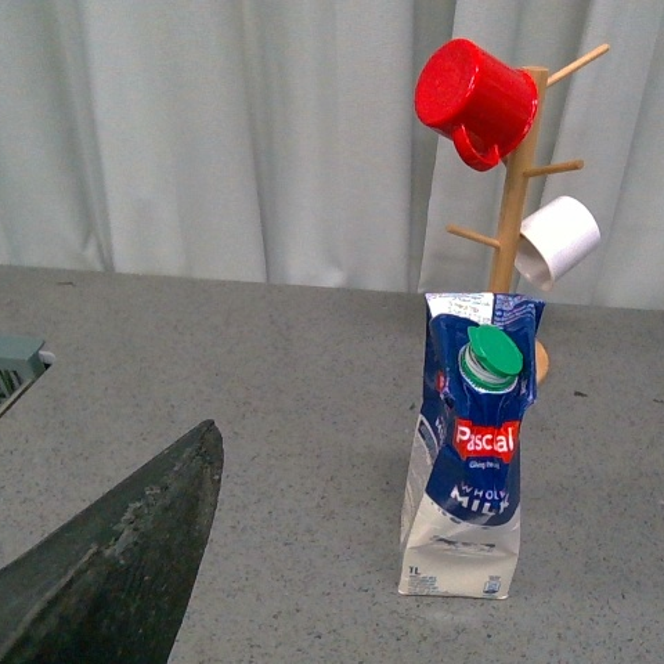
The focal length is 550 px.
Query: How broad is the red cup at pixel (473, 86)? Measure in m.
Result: Approx. 0.095 m.
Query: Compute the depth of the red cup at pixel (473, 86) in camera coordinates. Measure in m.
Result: Approx. 0.388 m.
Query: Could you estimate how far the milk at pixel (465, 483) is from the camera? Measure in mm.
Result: Approx. 277 mm.
